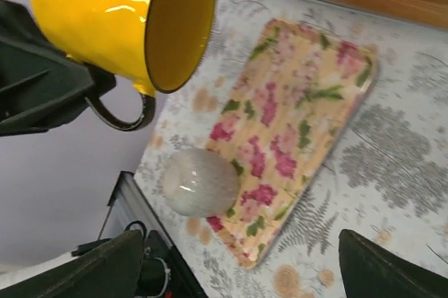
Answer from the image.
Prompt: Would a gripper nudging the handle at (x=147, y=112) straight to the image's vertical midline push it right or left?
Response: Right.

Prompt: Is the handle at (x=147, y=112) in the direction the gripper goes when it moves right in the camera image?
Response: No.

Prompt: Suppose the yellow mug at (x=137, y=22) gets flicked horizontally so it leaves the picture as soon as possible. Does it go left or right?
Response: Left.

